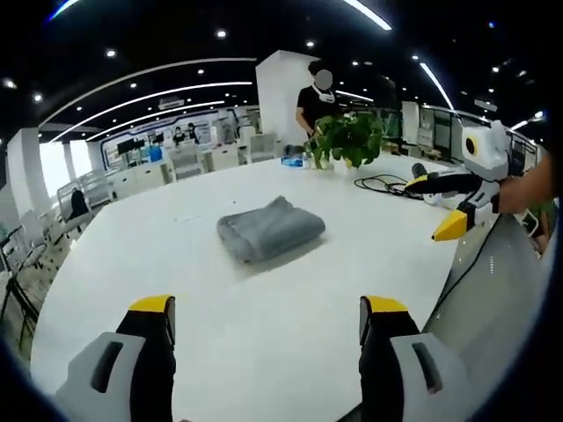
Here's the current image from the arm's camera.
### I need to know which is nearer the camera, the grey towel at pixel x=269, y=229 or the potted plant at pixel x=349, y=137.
the grey towel

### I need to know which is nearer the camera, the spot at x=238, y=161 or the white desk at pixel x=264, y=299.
the white desk at pixel x=264, y=299

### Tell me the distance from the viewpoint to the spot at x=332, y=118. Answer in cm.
77.6 centimetres

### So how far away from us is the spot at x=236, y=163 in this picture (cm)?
280.1 centimetres

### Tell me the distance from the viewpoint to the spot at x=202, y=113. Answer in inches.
211.5 inches

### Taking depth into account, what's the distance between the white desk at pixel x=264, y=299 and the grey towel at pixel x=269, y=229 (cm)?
13.6 centimetres

